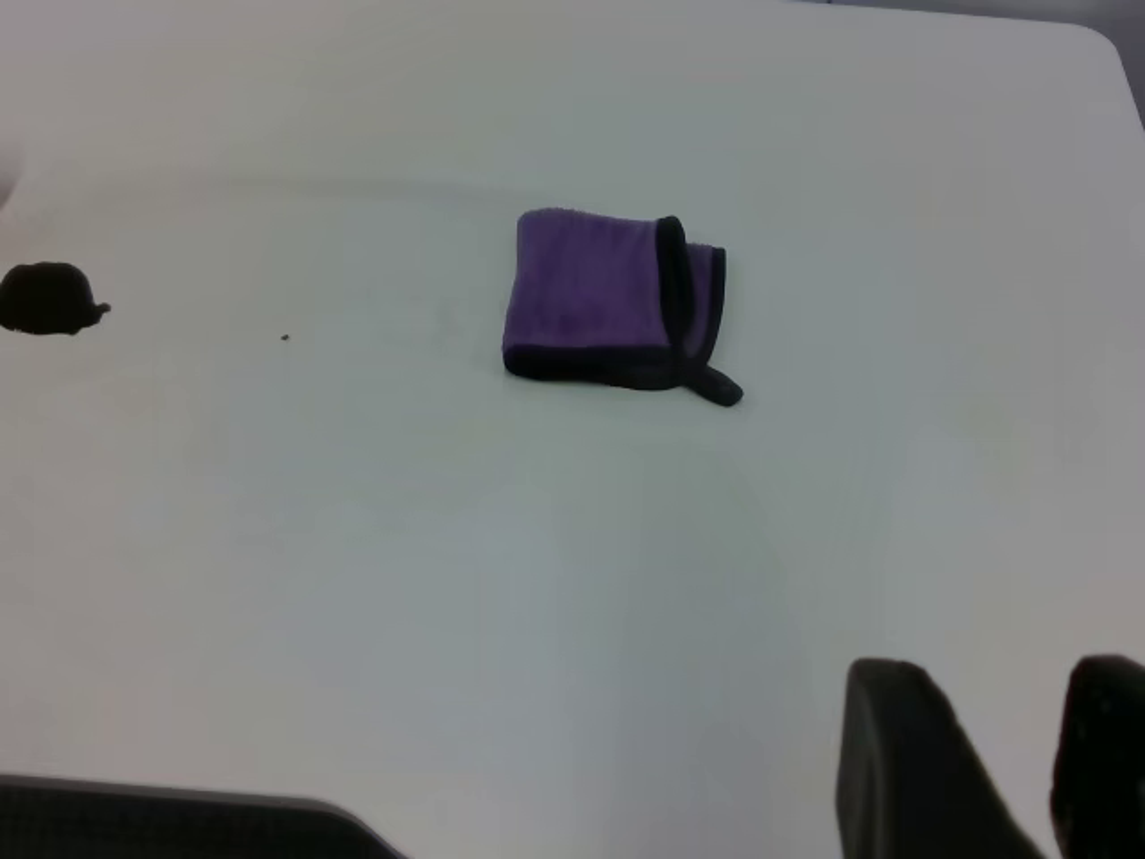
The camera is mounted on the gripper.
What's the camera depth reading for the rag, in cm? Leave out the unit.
59.4

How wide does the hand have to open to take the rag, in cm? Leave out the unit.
11.6

